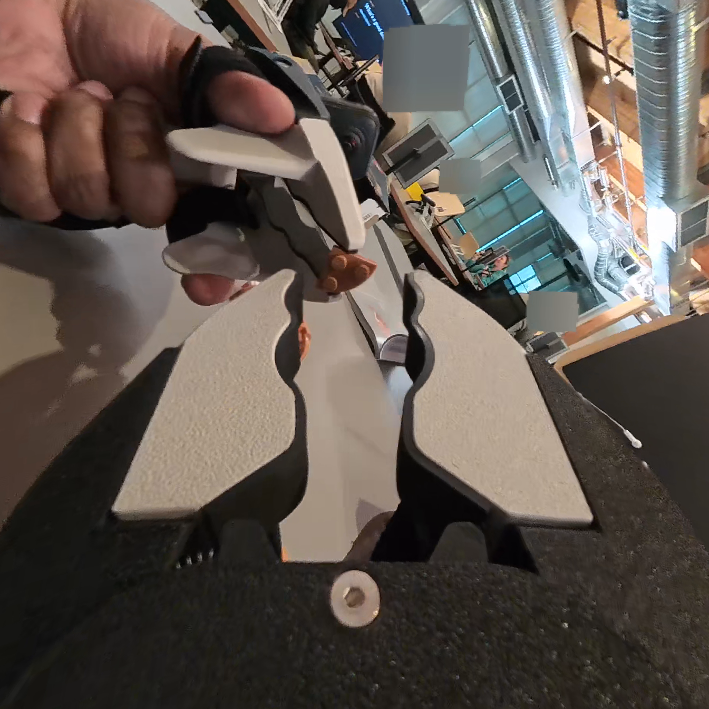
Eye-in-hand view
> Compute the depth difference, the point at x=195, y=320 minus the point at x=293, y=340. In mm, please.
150
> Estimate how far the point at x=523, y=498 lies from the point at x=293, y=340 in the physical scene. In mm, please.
61
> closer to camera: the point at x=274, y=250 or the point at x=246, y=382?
point at x=246, y=382
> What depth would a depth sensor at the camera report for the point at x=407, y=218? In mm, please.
2547
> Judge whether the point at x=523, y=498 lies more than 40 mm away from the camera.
Yes.
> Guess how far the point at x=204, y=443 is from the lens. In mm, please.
75
